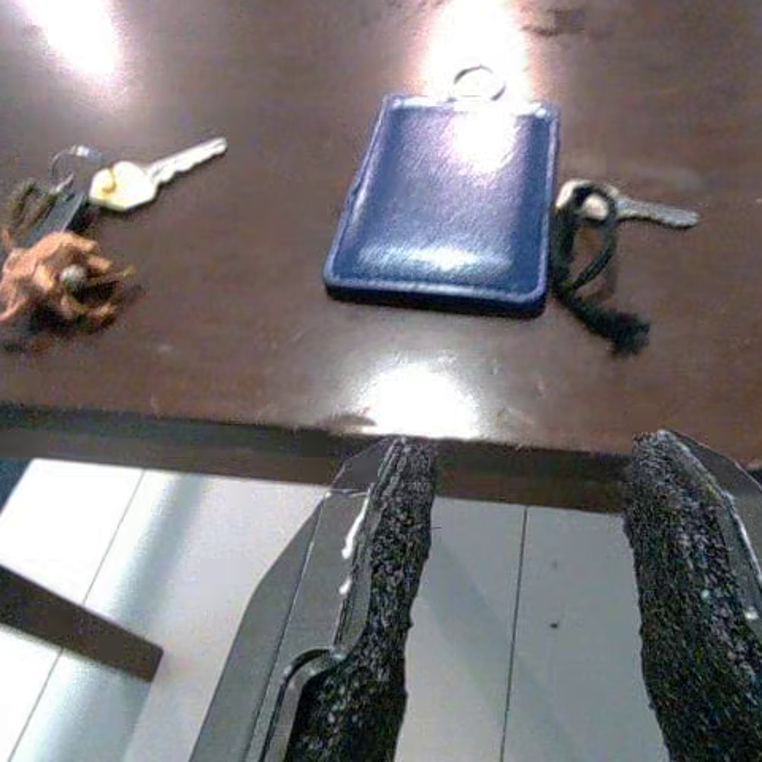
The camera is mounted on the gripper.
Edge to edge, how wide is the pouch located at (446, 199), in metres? 0.069 m
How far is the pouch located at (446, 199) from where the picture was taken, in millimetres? 218 mm
